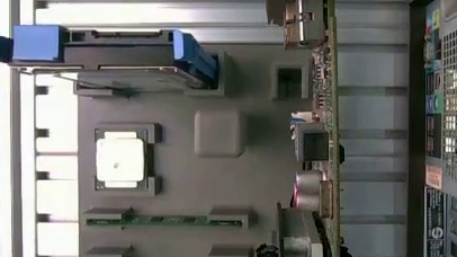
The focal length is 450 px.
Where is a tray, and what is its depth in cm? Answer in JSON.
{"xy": [218, 133], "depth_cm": 26.6}
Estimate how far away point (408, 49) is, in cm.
39.6
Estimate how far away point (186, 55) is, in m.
0.251
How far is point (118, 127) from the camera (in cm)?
39.5
